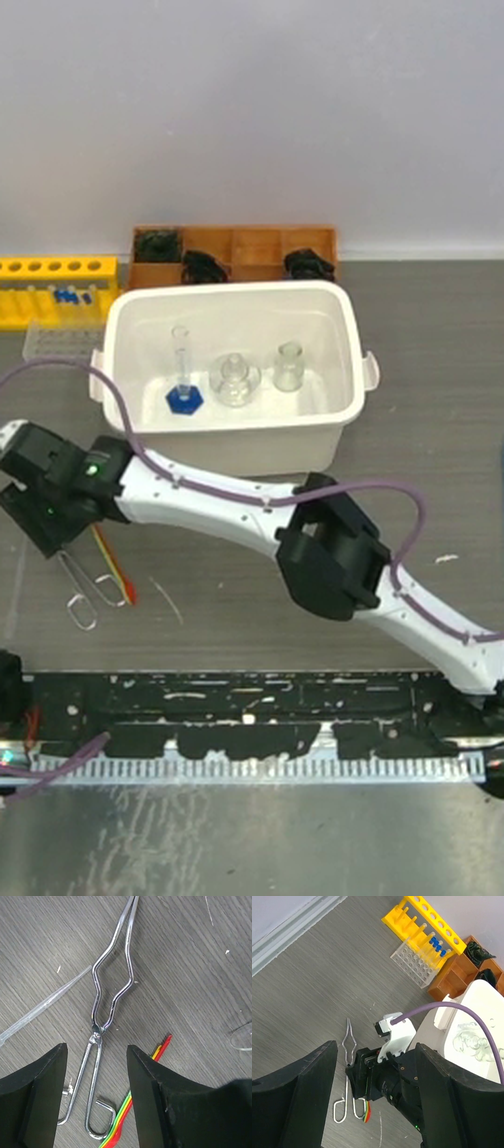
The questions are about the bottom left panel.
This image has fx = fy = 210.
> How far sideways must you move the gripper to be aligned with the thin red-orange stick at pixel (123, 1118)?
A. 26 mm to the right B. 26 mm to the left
A
